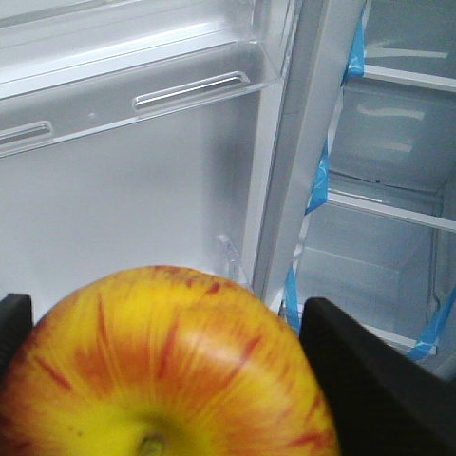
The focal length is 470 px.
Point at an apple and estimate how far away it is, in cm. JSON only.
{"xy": [159, 360], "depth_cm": 8.5}
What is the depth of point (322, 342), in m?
0.105
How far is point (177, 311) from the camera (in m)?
0.089
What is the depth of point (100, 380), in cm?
8.6
